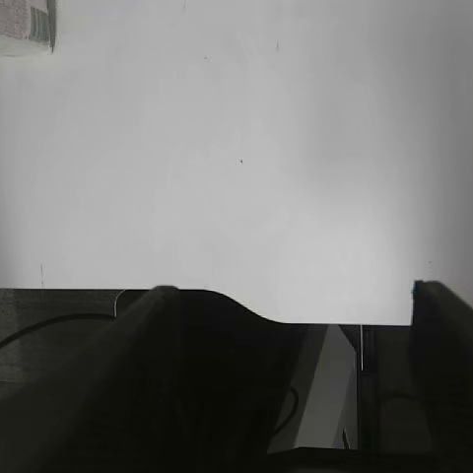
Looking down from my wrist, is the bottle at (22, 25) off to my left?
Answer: Yes.
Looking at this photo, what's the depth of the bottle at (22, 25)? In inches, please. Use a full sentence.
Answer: Seen from the camera, the bottle at (22, 25) lies at a depth of 12.1 inches.
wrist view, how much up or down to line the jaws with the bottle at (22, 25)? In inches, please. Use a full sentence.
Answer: In the eye-in-hand camera, the up/down gap between the gripper's aim and the bottle at (22, 25) is 2.3 inches up.
